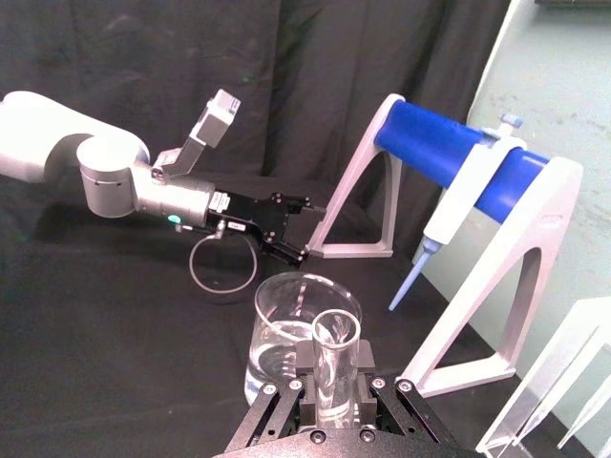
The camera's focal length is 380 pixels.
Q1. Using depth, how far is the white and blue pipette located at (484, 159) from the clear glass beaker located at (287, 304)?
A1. 23.7 centimeters

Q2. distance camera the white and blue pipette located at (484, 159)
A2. 36.1 centimeters

